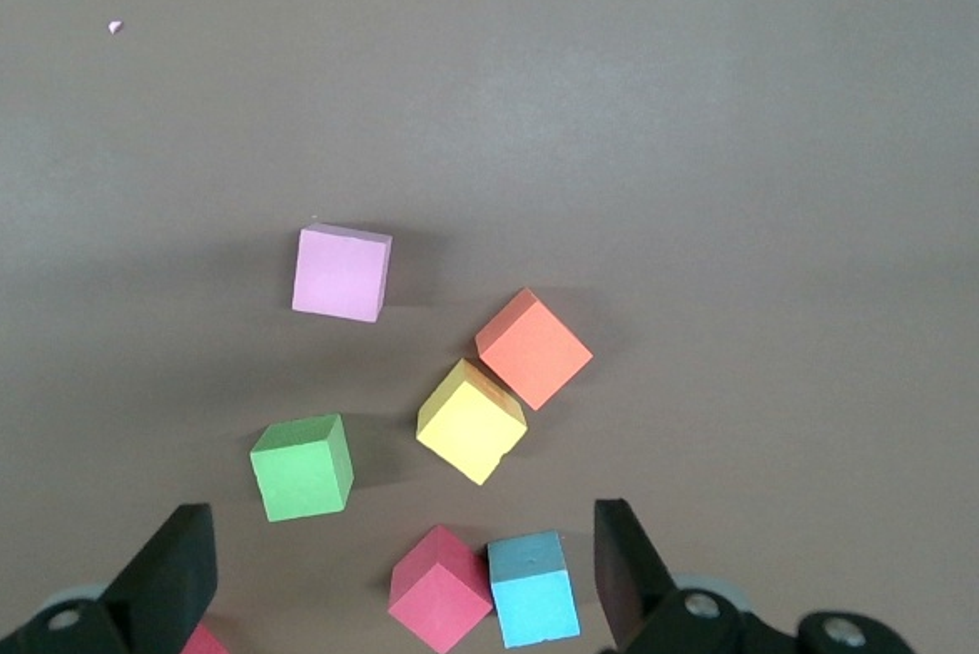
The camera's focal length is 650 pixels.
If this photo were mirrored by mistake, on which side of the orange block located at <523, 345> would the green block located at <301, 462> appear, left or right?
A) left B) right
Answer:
B
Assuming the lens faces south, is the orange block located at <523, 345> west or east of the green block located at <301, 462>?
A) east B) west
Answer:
B
